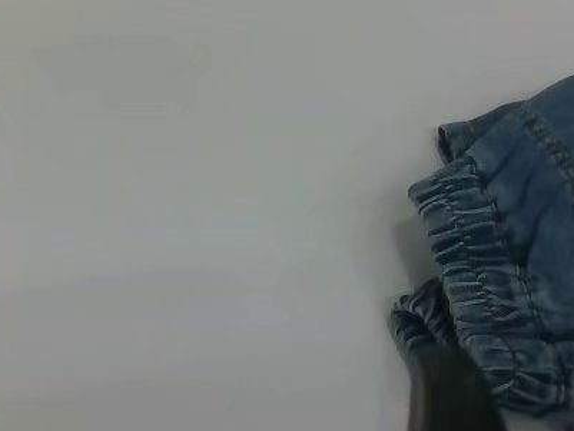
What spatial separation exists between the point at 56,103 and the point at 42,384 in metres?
0.19

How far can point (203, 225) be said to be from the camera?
1.679 ft

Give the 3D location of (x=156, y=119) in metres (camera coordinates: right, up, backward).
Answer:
(-0.083, 0.061, -0.554)

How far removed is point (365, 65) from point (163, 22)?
0.467ft

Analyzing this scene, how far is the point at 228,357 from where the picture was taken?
463 millimetres

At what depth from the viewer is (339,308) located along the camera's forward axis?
0.49m

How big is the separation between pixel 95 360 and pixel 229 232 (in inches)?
4.28

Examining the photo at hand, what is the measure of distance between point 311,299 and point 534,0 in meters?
0.31

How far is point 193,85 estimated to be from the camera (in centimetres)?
57.4

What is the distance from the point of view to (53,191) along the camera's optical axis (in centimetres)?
51.4

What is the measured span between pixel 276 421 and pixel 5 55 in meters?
0.30

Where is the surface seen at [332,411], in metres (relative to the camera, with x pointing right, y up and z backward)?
(0.023, -0.101, -0.451)

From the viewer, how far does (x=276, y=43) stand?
0.60m

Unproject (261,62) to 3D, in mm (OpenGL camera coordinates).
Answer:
(-17, 104, -591)

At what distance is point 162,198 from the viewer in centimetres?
52.0

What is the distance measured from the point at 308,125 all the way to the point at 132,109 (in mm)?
113

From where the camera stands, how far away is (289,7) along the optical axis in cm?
62.5

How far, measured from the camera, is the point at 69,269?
0.48 m
